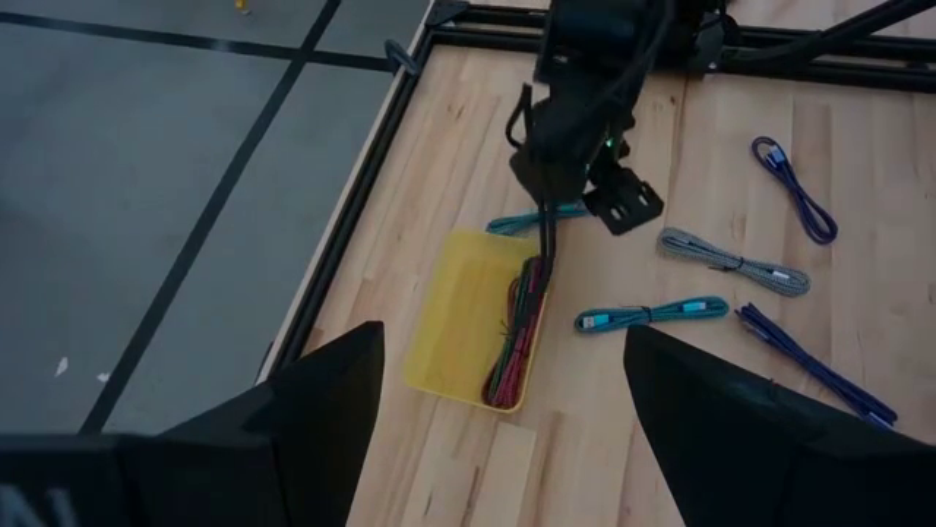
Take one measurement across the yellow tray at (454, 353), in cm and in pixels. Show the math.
Real span: about 20.7 cm
Edges: (459, 399), (501, 236)
Span in pixels = sqrt((501 - 459)^2 + (399 - 236)^2) = 168 px
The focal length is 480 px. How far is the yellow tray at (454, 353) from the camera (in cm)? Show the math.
Depth = focal length * real span / span in pixels = 480 * 20.7 / 168 = 59.1 cm
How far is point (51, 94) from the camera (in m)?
2.208
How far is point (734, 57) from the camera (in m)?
0.659
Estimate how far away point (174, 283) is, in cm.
168.3
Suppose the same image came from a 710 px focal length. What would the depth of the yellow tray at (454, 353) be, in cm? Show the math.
Depth = focal length * real span / span in pixels = 710 * 20.7 / 168 = 87.5 cm
